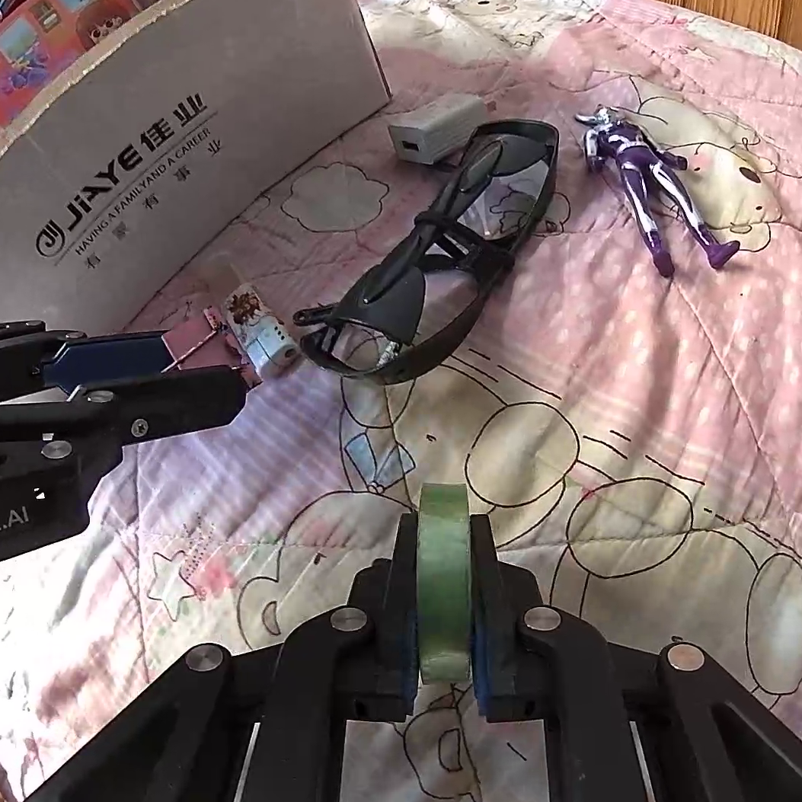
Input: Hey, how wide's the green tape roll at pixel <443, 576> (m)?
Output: 0.011 meters
